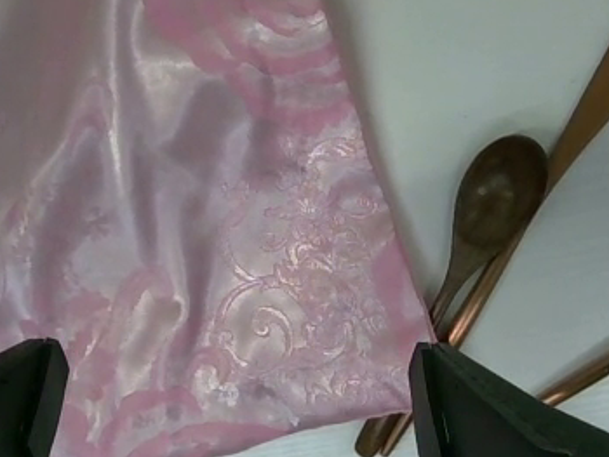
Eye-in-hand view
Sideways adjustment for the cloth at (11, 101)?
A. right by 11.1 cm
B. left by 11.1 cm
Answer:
B
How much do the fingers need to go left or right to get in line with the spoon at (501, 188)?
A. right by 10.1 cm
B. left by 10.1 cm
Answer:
A
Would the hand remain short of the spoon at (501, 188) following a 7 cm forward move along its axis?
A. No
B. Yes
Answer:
B
